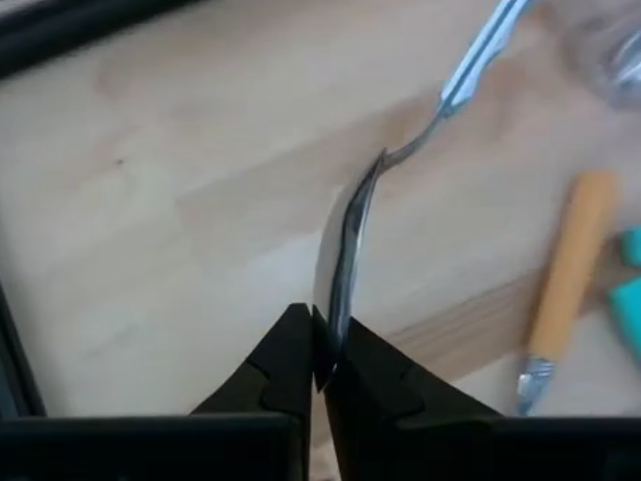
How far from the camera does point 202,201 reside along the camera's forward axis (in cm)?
21.6

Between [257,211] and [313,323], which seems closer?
[313,323]

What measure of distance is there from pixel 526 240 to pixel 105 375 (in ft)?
0.68

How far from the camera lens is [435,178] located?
0.23 metres

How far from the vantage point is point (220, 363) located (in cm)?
20.2

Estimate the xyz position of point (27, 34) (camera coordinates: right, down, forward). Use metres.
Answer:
(-0.144, -0.102, 0.209)

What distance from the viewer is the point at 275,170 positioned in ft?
0.73

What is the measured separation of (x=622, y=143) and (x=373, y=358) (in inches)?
9.03

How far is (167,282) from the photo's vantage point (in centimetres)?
20.7

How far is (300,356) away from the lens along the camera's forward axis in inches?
3.03

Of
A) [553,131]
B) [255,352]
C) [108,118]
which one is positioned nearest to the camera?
[255,352]

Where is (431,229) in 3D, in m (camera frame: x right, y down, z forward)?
(0.052, -0.005, 0.225)

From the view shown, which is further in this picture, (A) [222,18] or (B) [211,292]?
(A) [222,18]

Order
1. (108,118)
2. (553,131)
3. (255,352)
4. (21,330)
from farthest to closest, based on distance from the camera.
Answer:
(553,131) > (108,118) > (21,330) > (255,352)

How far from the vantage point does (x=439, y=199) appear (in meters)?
0.23

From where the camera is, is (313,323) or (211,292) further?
(211,292)

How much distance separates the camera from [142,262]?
0.680 feet

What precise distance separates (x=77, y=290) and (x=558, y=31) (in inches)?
10.98

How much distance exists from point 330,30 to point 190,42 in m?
0.07

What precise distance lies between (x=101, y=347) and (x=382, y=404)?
175 mm

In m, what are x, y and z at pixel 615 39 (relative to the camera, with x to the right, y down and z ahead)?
(0.153, -0.105, 0.255)

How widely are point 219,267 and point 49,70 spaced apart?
0.449ft

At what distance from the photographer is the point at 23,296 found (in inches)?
7.80
